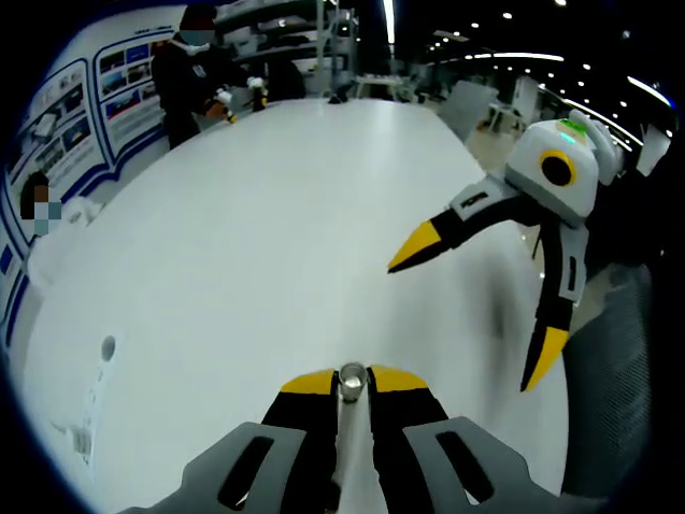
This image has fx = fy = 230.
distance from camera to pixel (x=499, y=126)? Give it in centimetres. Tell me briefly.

The camera is separated from pixel (x=499, y=126) by 373.6 centimetres.

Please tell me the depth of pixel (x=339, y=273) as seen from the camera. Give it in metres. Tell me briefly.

Pixel (x=339, y=273) lies at roughly 0.262 metres from the camera.

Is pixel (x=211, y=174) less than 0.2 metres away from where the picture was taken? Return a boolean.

False

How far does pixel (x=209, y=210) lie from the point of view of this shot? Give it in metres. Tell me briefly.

Pixel (x=209, y=210) appears at a camera distance of 0.360 metres.

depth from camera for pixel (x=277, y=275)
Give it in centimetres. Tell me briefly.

The camera sees pixel (x=277, y=275) at a depth of 26.1 centimetres.

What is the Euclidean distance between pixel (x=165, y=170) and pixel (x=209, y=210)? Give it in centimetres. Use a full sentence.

Pixel (x=209, y=210) lies at a distance from pixel (x=165, y=170) of about 45.0 centimetres.

